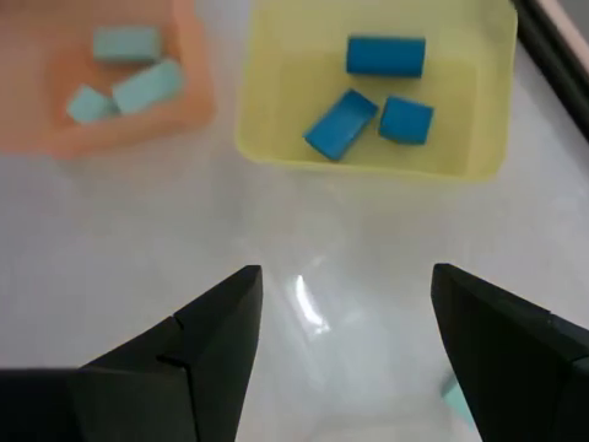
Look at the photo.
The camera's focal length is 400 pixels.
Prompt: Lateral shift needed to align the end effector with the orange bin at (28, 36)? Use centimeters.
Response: left: 27.4 cm

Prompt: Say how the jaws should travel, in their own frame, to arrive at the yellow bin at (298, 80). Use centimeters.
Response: left: 2.9 cm, up: 4.6 cm, forward: 27.5 cm

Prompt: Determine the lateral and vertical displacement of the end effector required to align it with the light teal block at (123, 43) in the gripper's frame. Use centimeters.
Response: left: 19.1 cm, up: 7.9 cm

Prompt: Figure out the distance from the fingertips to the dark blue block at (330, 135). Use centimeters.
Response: about 23.4 cm

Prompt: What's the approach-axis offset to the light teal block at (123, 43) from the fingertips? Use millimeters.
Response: about 301 mm

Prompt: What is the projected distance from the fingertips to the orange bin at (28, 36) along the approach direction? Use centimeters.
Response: about 29.6 cm

